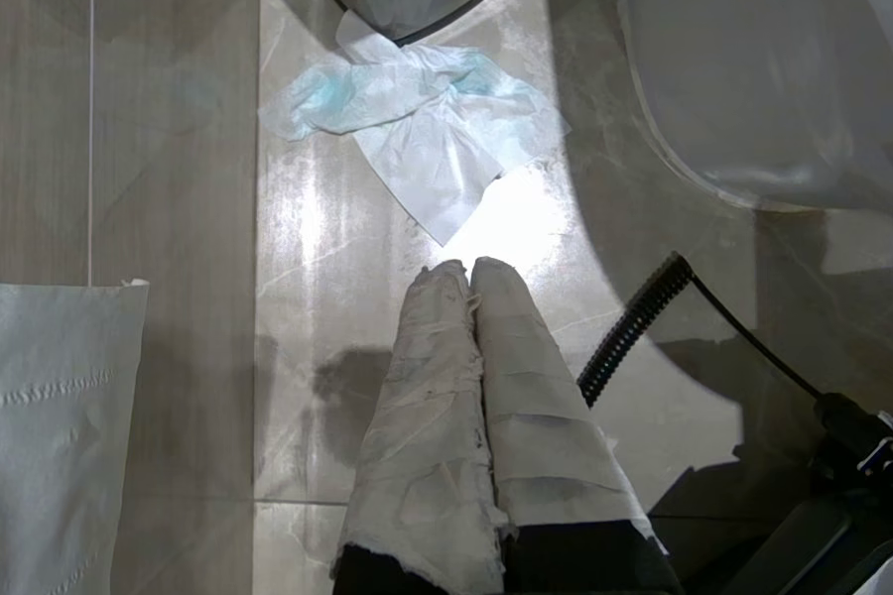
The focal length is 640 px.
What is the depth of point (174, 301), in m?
0.435
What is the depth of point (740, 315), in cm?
59.1
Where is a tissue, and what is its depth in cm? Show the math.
Location: (446, 123)
Endpoints: (378, 174), (462, 48)
Size in pixels = √((462 - 378)² + (174 - 48)²) = 151 px
Physical size ≈ 13.9 cm
Distance from the camera = focal length × physical size / size in pixels = 640 × 13.9 / 151 = 58.9 cm
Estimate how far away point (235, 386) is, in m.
0.564
